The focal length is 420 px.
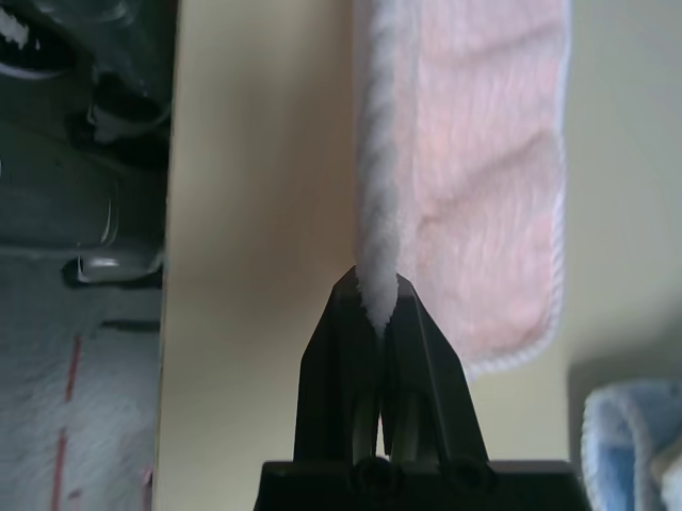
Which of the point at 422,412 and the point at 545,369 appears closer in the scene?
the point at 422,412

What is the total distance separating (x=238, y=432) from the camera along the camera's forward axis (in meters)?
0.172

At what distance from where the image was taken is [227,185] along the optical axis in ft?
0.592

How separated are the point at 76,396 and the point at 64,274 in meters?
0.301

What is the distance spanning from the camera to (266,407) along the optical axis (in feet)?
0.580

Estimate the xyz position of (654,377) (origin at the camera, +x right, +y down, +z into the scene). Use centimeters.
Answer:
(19.2, 7.4, 25.0)

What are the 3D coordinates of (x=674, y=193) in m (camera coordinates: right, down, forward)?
(0.217, -0.040, 0.267)

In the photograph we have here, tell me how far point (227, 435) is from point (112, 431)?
41.72 inches

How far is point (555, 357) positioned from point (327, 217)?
5.77 inches

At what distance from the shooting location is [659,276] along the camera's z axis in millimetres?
253

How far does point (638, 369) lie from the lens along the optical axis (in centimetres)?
24.5

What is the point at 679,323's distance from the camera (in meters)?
0.257

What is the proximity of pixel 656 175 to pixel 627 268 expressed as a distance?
7.1 cm

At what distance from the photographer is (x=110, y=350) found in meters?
1.041

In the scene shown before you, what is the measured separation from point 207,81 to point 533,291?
182 mm

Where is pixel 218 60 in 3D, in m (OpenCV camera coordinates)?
(-0.052, -0.087, 0.186)

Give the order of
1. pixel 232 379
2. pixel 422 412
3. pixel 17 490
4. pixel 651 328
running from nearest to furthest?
pixel 422 412 → pixel 232 379 → pixel 651 328 → pixel 17 490

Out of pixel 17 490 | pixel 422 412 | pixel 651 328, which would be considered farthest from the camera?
pixel 17 490

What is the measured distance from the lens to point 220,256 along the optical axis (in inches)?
6.96

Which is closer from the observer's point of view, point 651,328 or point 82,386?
point 651,328

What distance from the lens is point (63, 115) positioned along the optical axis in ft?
3.176

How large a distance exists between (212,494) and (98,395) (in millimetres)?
1042

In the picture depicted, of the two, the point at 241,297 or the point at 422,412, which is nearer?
the point at 422,412
